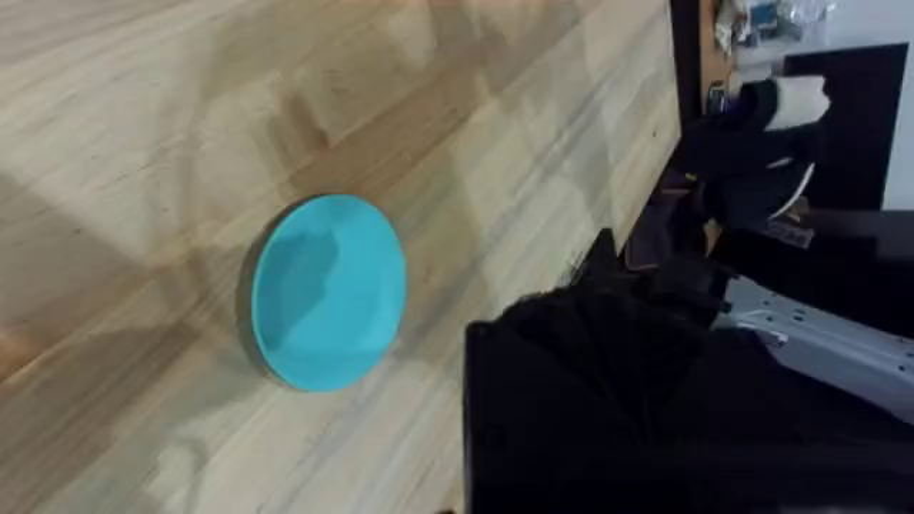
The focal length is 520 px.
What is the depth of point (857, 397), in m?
0.475
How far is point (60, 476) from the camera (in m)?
0.208
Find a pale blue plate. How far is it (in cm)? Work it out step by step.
Pixel: (329, 294)
Edges: (329, 196), (329, 390)
Apparent size = 390 - 196 = 194 px
Real size ≈ 11.3 cm
Distance = focal length × real size / apparent size = 520 × 11.3 / 194 = 30.3 cm
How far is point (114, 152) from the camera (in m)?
0.215
